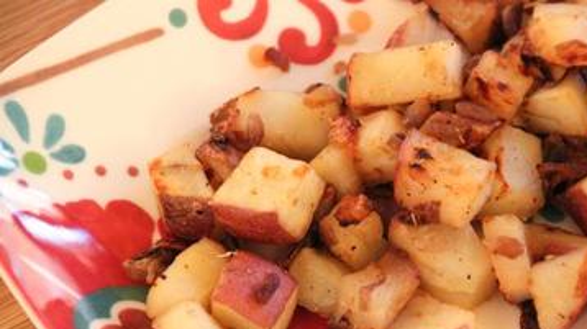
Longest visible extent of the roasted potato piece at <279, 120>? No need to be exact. around 3 centimeters
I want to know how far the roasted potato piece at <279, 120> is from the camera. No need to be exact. around 42 centimeters
